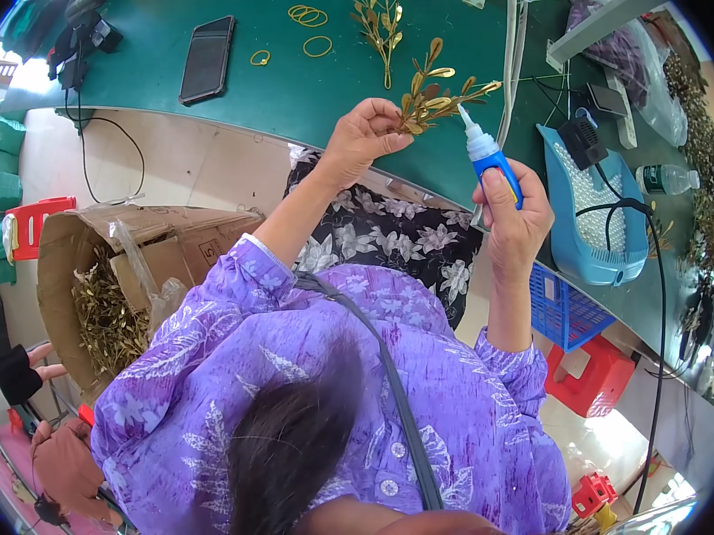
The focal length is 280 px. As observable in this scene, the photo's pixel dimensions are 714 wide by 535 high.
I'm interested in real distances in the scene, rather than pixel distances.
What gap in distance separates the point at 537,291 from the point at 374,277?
36.10 inches

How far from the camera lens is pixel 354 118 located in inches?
10.44

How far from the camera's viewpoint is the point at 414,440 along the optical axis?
0.168 meters

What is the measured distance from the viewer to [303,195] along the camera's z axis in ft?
0.941

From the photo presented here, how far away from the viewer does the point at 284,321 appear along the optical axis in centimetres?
20.4

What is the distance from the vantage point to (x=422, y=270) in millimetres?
515

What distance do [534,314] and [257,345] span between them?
121.1 centimetres

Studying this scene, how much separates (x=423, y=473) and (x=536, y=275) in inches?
41.46

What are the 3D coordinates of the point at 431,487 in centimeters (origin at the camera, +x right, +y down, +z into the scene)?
(5.3, 14.9, 13.6)

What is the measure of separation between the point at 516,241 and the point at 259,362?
0.216 metres

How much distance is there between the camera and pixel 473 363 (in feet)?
0.780

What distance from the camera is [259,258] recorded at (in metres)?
0.290

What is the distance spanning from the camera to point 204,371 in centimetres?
15.3

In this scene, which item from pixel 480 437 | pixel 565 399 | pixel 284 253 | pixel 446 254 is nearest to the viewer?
pixel 480 437

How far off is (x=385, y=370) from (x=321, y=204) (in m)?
0.188

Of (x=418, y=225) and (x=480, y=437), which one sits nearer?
(x=480, y=437)

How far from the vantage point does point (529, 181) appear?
186 mm

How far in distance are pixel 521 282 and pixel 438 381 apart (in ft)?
0.390

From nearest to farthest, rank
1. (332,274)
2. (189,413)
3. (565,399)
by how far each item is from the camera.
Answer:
(189,413) → (332,274) → (565,399)

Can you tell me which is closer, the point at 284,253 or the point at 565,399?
the point at 284,253

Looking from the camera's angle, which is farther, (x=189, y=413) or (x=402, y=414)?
(x=402, y=414)

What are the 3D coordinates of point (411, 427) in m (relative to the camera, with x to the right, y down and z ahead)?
(0.042, 0.120, 0.179)

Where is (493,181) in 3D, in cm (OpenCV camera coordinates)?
(11.1, -6.9, 19.4)
